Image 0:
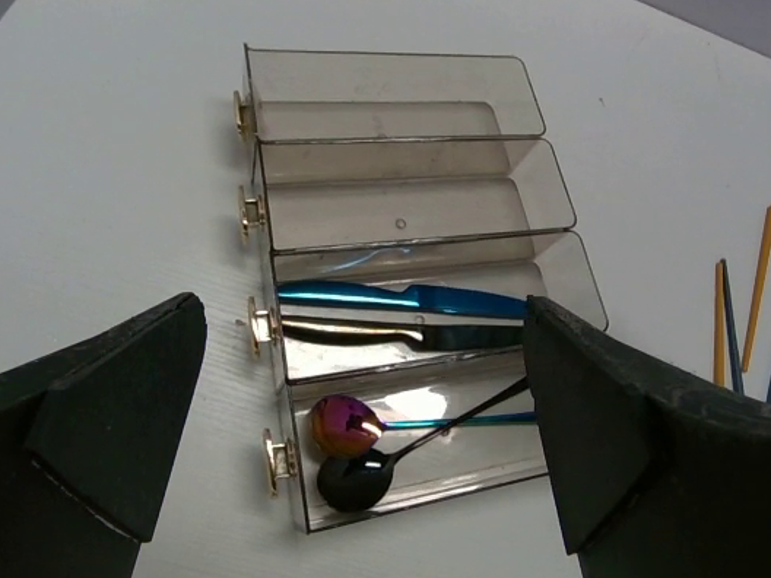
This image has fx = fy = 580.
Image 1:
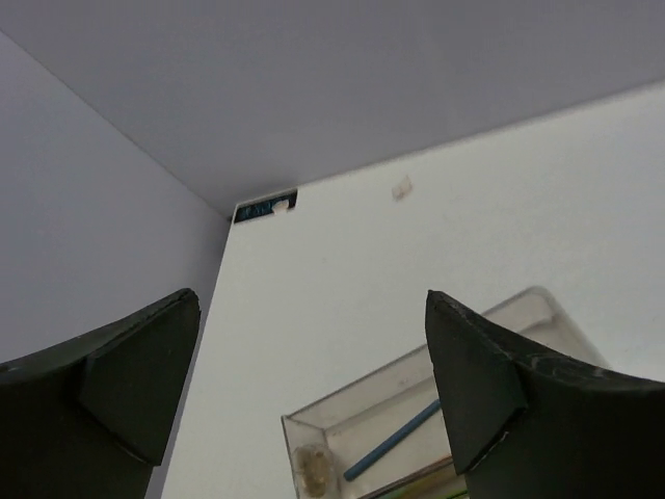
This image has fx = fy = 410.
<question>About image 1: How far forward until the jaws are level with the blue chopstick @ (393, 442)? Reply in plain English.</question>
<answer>About 1.2 centimeters along the axis.</answer>
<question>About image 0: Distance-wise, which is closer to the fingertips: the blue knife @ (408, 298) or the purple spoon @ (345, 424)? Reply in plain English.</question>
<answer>It would be the purple spoon.</answer>
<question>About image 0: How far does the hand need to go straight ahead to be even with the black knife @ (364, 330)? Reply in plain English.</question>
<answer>Around 12.9 centimeters to go.</answer>
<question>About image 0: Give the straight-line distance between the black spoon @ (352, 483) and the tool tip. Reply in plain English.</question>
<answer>Close to 23.3 centimeters.</answer>
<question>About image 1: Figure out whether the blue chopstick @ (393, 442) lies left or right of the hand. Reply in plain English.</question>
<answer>That's right.</answer>
